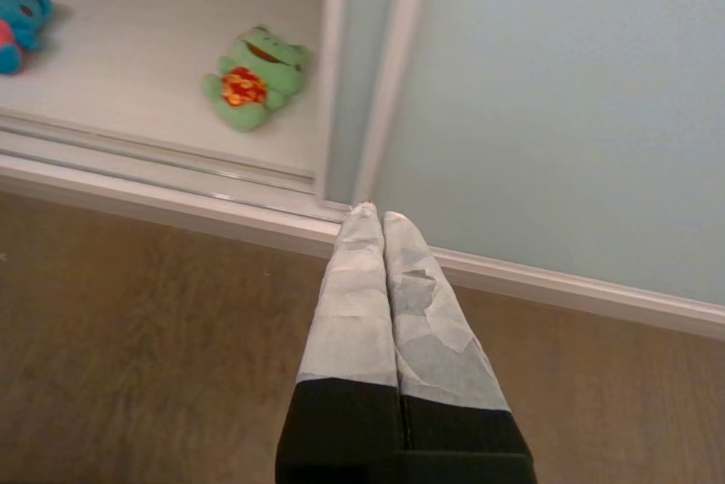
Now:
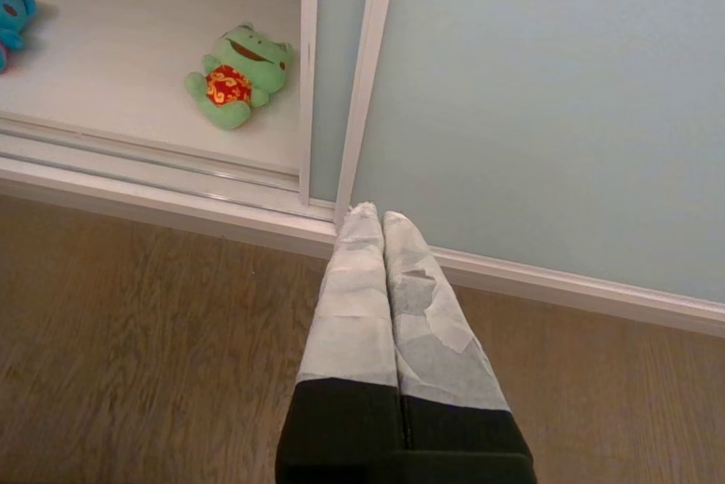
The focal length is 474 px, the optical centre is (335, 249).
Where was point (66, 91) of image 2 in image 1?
[81, 92]
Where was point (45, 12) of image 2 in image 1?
[60, 13]
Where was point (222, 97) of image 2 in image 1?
[238, 98]
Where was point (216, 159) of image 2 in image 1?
[230, 160]
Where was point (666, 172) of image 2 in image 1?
[688, 177]
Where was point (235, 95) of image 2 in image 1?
[251, 96]
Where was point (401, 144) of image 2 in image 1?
[422, 148]
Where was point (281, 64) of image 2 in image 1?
[296, 67]
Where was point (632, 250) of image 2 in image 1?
[649, 255]
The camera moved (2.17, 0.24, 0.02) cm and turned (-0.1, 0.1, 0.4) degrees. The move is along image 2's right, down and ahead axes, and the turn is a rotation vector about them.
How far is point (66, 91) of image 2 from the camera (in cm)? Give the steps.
In image 1: (81, 92)
Lens distortion: small
Without the rotation = (81, 92) rotated by (0.1, -0.1, -0.4) degrees = (79, 93)
Disparity in x = 79 − 66 = 13 px
Pixels from centre = 79 − 335 = -256 px
Depth = (focal length × move right − pixels from centre × move ahead) / disparity = (474 × 2.17 − (-256) × 0.02) / 13 = (1028.58 − (-5.12)) / 13 = 1033.7 / 13 = 79.5 cm
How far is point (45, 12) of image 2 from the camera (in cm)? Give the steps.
In image 1: (60, 13)
Lens distortion: small
Without the rotation = (60, 13) rotated by (0.1, -0.1, -0.4) degrees = (57, 14)
Disparity in x = 57 − 45 = 12 px
Pixels from centre = 57 − 335 = -278 px
Depth = (focal length × move right − pixels from centre × move ahead) / disparity = (474 × 2.17 − (-278) × 0.02) / 12 = (1028.58 − (-5.56)) / 12 = 1034.14 / 12 = 86.2 cm
